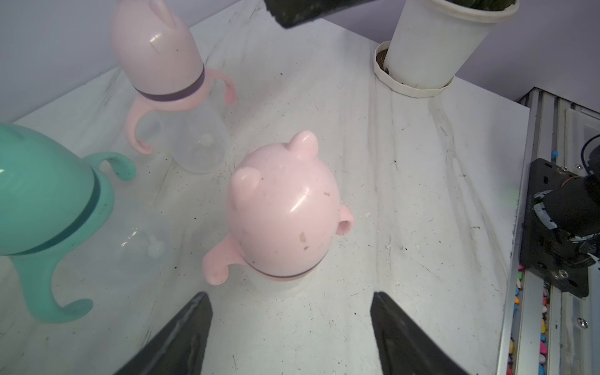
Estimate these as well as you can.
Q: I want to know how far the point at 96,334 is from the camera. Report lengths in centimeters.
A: approx. 21.6cm
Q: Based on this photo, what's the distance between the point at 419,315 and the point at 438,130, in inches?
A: approx. 11.7in
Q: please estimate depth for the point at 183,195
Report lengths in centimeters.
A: approx. 29.3cm
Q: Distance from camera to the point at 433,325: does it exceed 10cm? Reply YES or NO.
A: YES
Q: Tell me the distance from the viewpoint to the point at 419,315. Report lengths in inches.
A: approx. 9.6in
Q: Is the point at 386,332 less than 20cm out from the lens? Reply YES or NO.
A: YES
